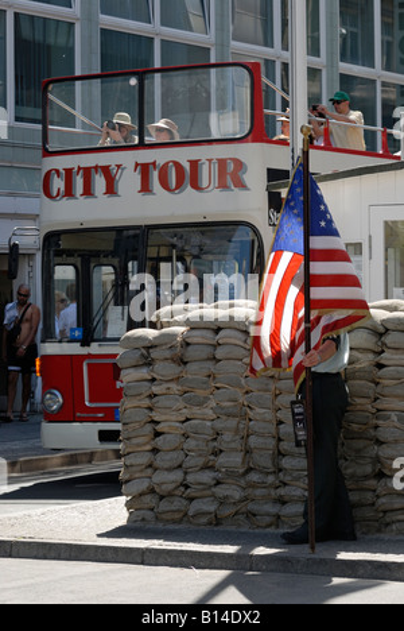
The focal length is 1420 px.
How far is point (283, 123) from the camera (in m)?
15.516
